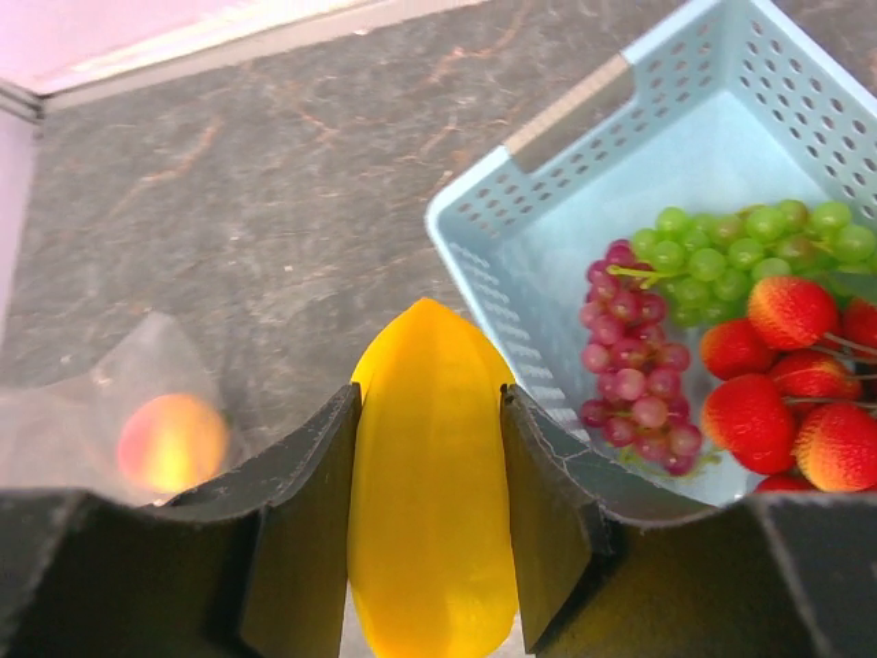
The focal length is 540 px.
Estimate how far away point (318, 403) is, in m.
0.445
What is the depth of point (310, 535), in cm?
8.5
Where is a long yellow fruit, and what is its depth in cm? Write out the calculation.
Position in the image: (430, 565)
Opposite edges: (354, 480), (505, 477)
Apparent size = √((505 − 354)² + (480 − 477)²) = 151 px
True size ≈ 3.5 cm
Distance = focal length × true size / apparent size = 540 × 3.5 / 151 = 12.5 cm
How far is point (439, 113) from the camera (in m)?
0.438
